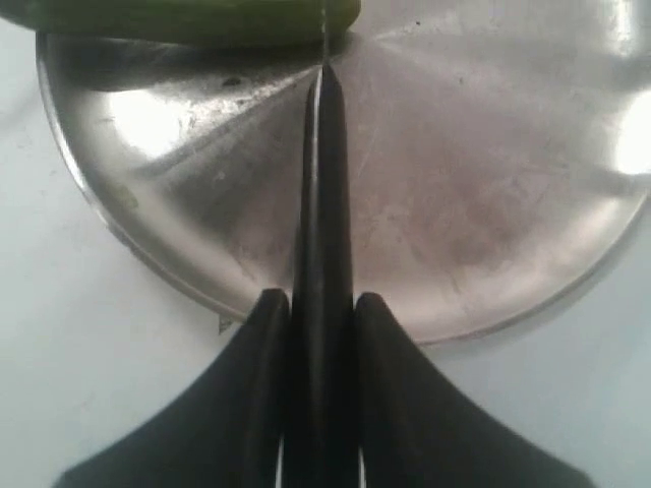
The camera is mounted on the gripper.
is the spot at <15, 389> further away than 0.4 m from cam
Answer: No.
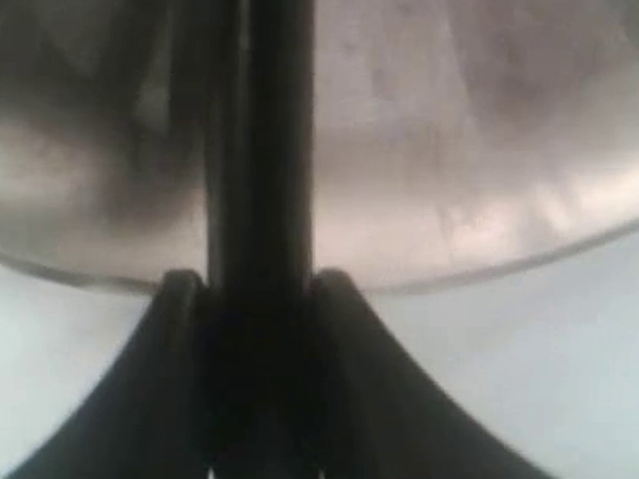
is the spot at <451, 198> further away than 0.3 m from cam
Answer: No.
